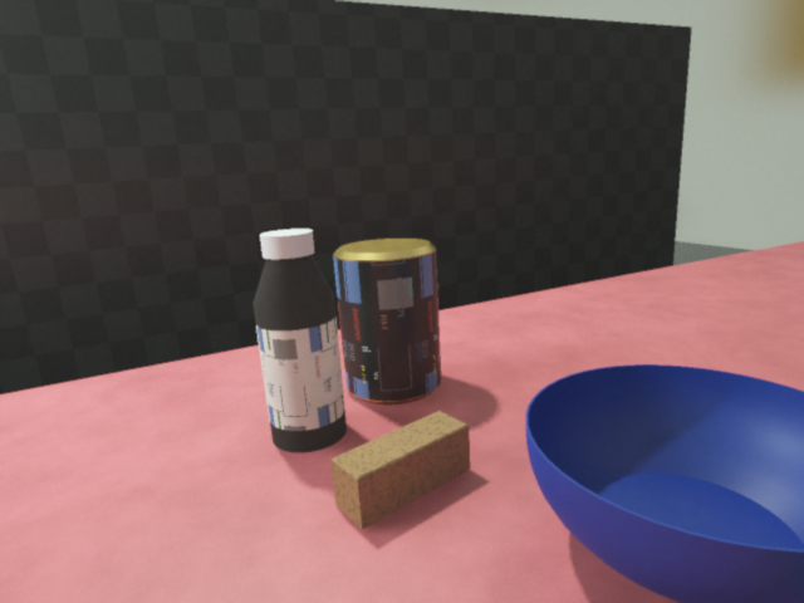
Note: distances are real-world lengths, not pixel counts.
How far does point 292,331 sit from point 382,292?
7.4 centimeters
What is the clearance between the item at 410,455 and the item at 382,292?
6.7 centimeters
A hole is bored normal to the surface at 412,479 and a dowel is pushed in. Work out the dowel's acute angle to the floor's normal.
90°
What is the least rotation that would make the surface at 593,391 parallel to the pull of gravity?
9°
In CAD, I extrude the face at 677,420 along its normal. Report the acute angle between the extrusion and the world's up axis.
60°
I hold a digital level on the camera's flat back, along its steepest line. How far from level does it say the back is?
75°
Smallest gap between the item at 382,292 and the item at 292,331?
2.5 centimeters
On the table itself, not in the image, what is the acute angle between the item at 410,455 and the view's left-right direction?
38°
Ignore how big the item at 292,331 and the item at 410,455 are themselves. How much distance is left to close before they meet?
5.3 centimeters
